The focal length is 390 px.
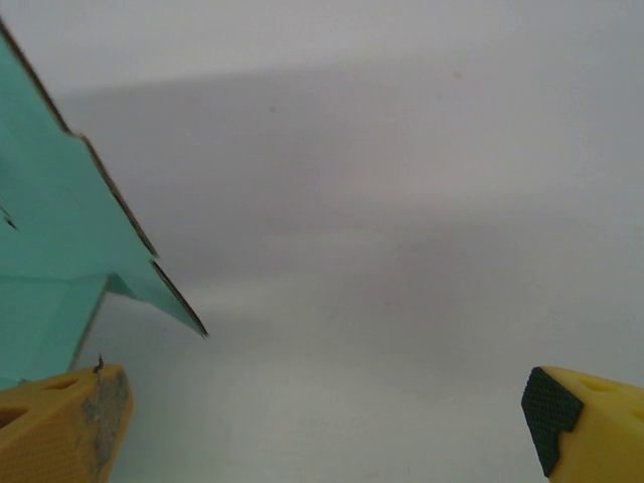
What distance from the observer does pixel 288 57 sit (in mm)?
292

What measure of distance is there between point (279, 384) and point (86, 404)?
127 millimetres

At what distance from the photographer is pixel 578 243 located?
0.204m

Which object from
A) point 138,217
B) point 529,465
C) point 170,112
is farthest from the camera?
point 170,112

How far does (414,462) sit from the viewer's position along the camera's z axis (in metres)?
0.175

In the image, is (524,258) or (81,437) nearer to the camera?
(81,437)

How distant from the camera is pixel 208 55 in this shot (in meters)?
0.307

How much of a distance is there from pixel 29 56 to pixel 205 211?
252mm

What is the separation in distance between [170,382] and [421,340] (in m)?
0.132

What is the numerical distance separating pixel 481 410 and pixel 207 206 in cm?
19.0

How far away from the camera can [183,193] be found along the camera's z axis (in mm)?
256

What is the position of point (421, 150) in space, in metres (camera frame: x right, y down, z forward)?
(0.060, -0.056, 0.242)

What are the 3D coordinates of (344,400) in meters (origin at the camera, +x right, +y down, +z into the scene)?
(0.010, 0.078, 0.190)

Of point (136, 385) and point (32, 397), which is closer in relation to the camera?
point (32, 397)

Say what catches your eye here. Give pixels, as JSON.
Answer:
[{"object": "paper box", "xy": [60, 252]}]

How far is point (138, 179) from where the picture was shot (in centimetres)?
26.6

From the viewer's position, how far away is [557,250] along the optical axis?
0.204 m

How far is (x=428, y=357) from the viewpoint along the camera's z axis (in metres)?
0.192
